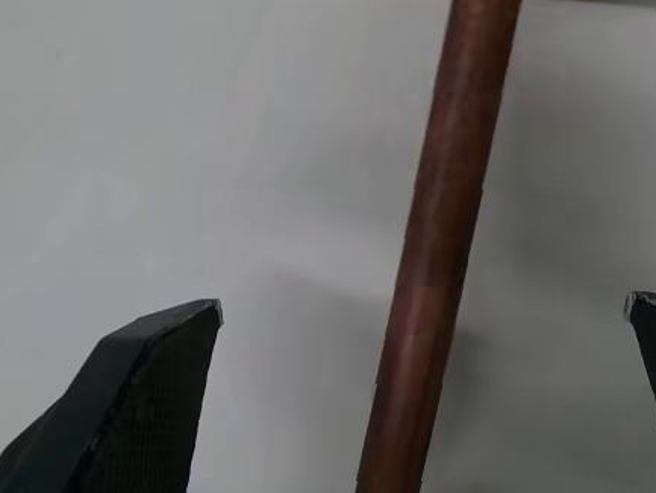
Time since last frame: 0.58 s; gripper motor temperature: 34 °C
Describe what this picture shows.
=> A reddish-brown rod lies at a slant across a plain pale grey surface, with dark gripper fingers reaching in from either side.
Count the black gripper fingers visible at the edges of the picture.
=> There are two black gripper fingers visible.
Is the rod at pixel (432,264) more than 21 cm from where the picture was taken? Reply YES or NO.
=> NO
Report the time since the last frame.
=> The time since the last frame is 0.58 s.
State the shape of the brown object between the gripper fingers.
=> Long, straight and cylindrical
